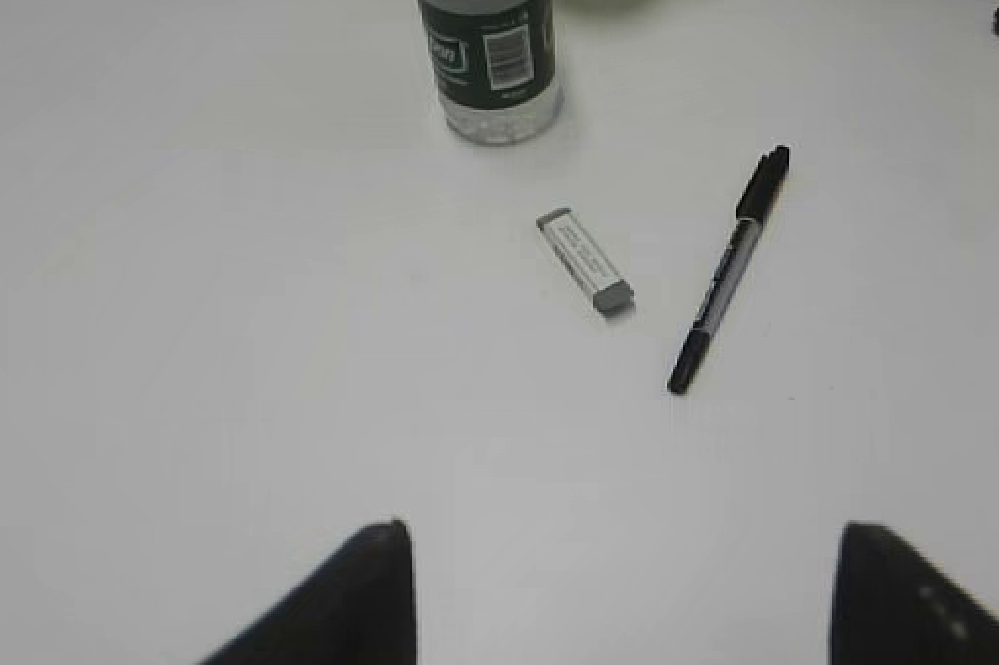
Looking at the image, is the pen seen at (770, 171) situated on the gripper's left or right?
Right!
Along the gripper's pointing direction, how far is the fingertip plane from the pen seen at (770, 171)? Measure in centimeters.
About 33.8 centimetres along the axis.
am I lined up on the eraser seen at (595, 275) to within 3.9 centimetres
True or false?
false
From this vantage point, how far off is the eraser seen at (595, 275)? Measure in centimeters.
Its depth is about 40.9 centimetres.
